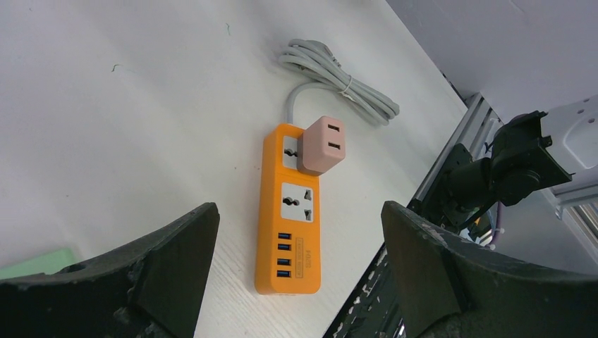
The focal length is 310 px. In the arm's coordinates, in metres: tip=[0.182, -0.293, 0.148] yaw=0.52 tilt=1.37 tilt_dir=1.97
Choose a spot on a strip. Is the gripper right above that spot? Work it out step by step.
Strip: at (289, 211)
Spot straight below the gripper: (221, 254)
Offset right in the image: about 0.049 m
Offset up in the image: about 0.037 m
Image right, in the arm's axes = (cos(yaw), sin(yaw)) = (cos(0.52), sin(0.52)) = (0.868, 0.497)
Image up, in the arm's axes = (-sin(yaw), cos(yaw)) = (-0.497, 0.868)
Move = offset right * image right + offset up * image up = 0.049 * (0.868, 0.497) + 0.037 * (-0.497, 0.868) = (0.024, 0.056) m
Target = tip + move = (0.182, -0.293) + (0.024, 0.056) = (0.206, -0.237) m
Length of the move = sqrt(0.024^2 + 0.056^2) = 0.061 m
Lined up (within 0.02 m)? 0.061 >= 0.02, so no
